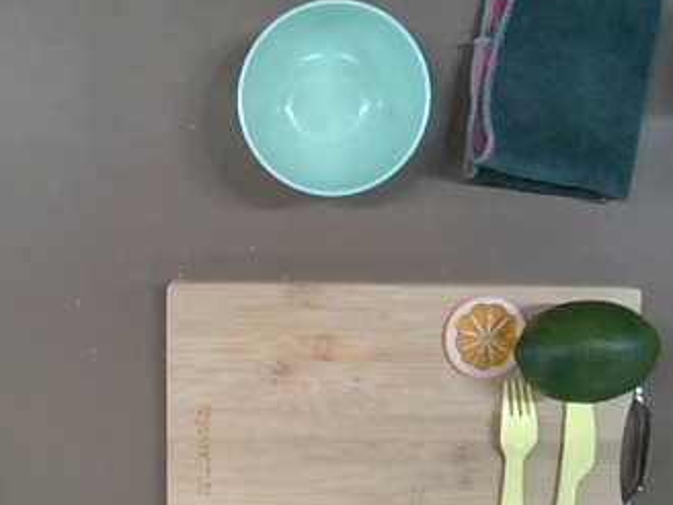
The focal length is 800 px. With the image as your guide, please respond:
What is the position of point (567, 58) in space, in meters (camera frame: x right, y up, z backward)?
(0.149, 0.126, -0.556)

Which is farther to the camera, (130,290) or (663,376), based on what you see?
(663,376)

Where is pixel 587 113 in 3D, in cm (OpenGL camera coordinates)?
(16.3, 9.0, -55.7)

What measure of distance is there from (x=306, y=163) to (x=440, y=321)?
0.472 feet

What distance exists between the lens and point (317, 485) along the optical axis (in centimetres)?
57.0

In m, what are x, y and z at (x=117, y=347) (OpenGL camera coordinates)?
(-0.158, -0.069, -0.558)

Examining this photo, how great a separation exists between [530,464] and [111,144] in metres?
0.373

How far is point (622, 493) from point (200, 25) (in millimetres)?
451

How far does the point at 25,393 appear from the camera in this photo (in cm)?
55.3

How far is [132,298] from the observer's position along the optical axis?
55.6 centimetres

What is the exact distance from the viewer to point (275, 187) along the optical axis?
56.1cm

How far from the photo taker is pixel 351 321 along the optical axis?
0.561 meters

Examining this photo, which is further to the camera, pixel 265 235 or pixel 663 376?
pixel 663 376

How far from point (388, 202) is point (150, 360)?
0.204 meters

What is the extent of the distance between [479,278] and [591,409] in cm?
12.1

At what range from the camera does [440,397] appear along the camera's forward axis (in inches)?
22.53

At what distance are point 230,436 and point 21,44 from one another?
312 millimetres

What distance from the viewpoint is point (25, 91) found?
1.753 feet

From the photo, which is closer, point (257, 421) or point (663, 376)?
point (257, 421)

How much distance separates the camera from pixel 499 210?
58.0cm

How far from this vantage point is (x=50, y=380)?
555mm
